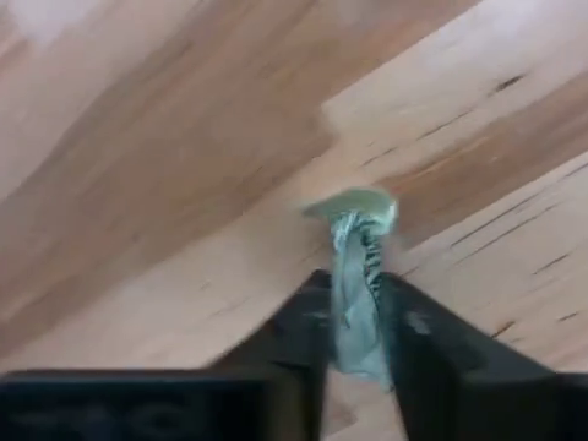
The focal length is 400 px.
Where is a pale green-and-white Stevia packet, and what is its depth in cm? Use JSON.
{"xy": [355, 288], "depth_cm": 9.5}
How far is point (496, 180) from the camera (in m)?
0.095
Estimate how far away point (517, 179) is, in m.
0.095
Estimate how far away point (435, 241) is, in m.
0.100
